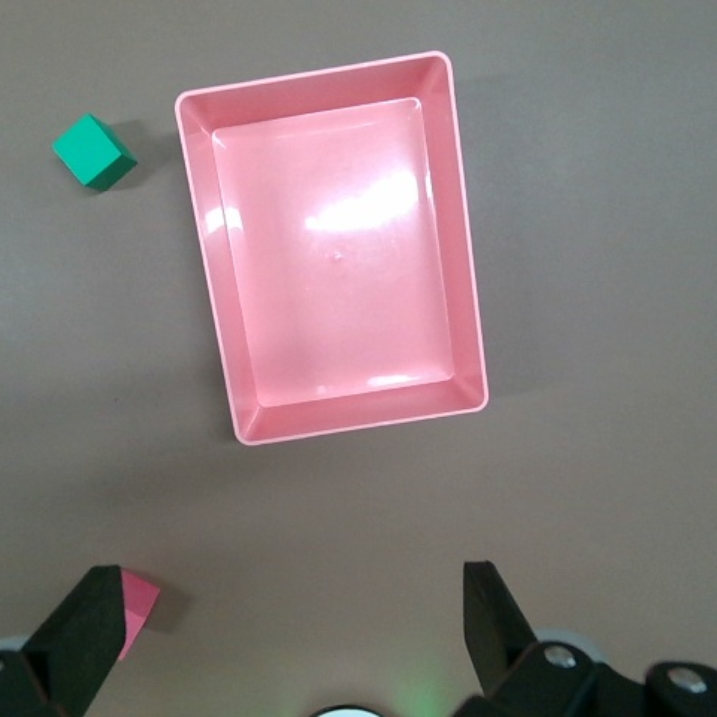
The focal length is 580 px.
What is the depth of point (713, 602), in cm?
68.2
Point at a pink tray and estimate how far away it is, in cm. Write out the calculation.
Position in the image: (472, 351)
Endpoints: (310, 71), (367, 427)
Apparent span = √((367 − 310)² + (427 − 71)²) = 361 px
Real span ≈ 32.3 cm
Distance from the camera = focal length × real span / apparent span = 580 × 32.3 / 361 = 51.9 cm
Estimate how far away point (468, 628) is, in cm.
14.6
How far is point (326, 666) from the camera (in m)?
0.70
